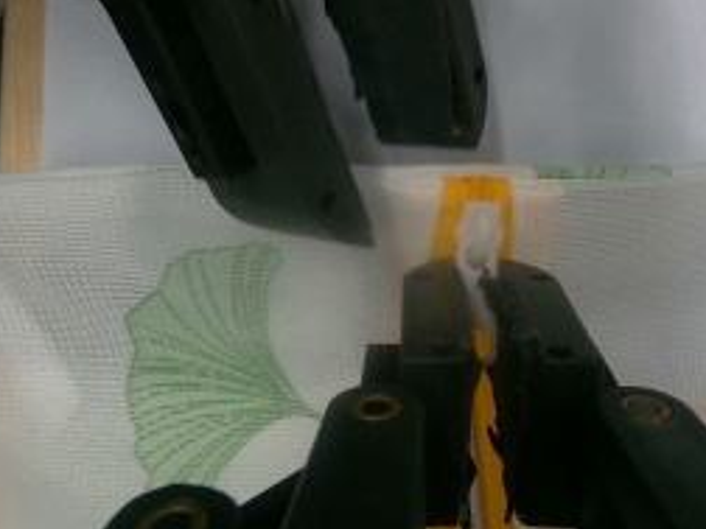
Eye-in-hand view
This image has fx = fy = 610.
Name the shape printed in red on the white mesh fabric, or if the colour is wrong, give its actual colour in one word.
Green
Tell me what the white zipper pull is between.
The white zipper pull is between the tips of the black gripper's jaws.
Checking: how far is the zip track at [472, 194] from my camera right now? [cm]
10.1
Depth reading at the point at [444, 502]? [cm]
7.5
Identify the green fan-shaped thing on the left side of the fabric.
It is a printed ginkgo leaf design.
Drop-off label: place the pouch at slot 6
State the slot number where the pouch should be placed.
The pouch should be placed at slot 6.
